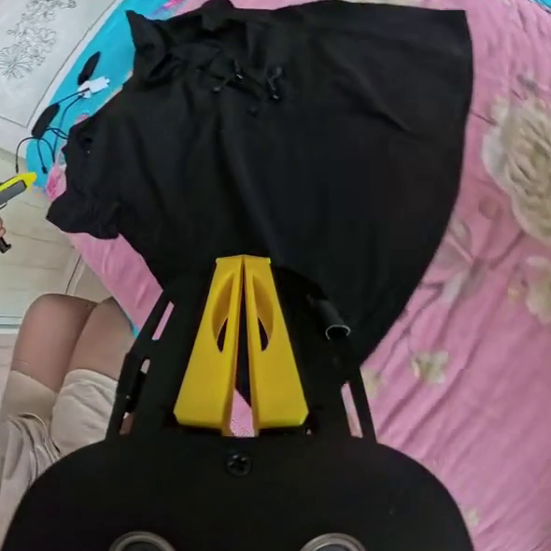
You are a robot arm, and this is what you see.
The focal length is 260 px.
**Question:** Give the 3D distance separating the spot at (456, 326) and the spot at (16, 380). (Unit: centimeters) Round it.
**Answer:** approximately 70 cm

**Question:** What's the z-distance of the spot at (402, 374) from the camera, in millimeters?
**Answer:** approximately 222 mm

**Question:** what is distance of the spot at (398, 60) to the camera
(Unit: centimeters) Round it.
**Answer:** approximately 25 cm

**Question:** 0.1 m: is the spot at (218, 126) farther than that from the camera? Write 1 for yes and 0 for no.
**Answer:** 1

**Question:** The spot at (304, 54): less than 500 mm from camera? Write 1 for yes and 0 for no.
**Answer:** 1

